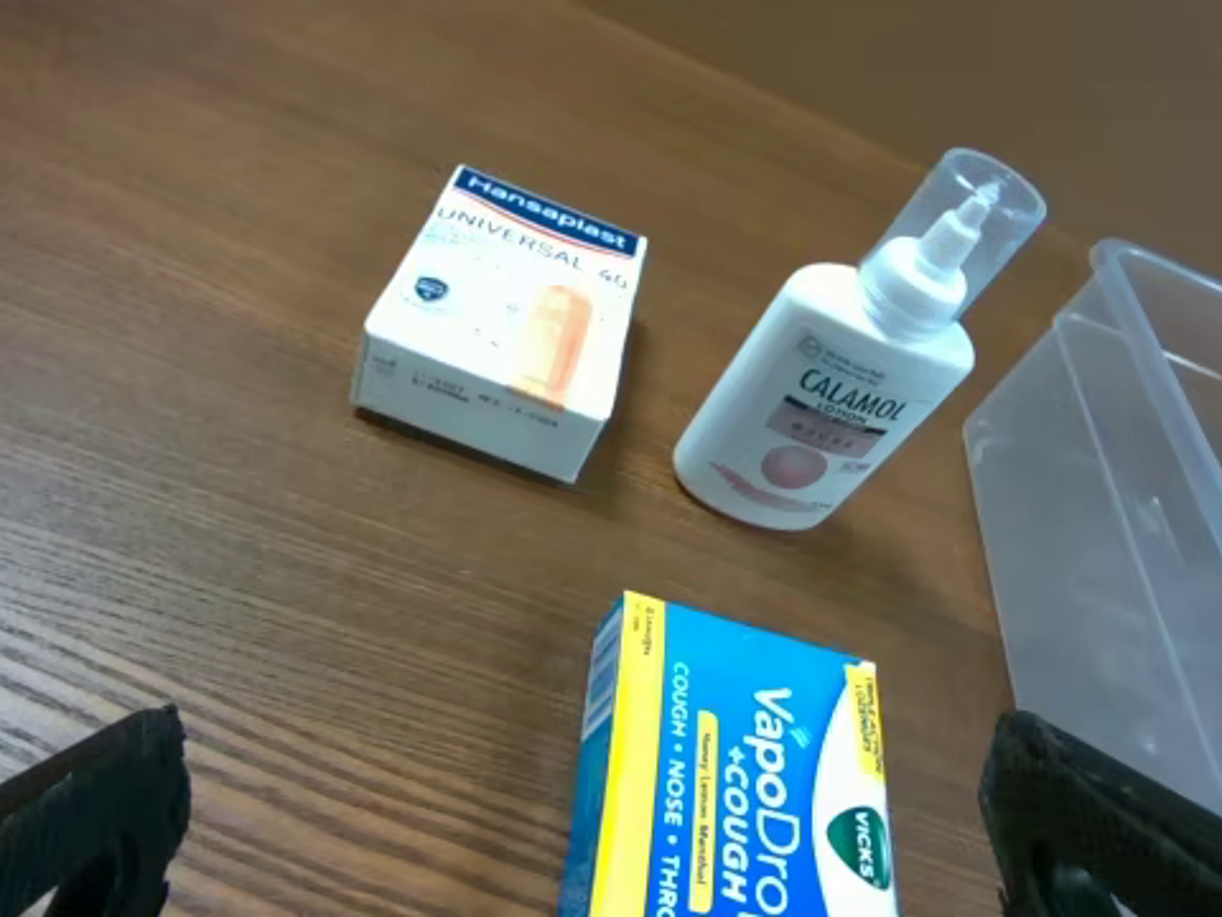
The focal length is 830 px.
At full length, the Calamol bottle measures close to 140 millimeters.
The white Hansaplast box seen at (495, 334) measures 79 millimeters across.
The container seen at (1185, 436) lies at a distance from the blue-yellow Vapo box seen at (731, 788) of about 176 millimeters.
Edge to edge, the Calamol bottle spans 59 millimeters.
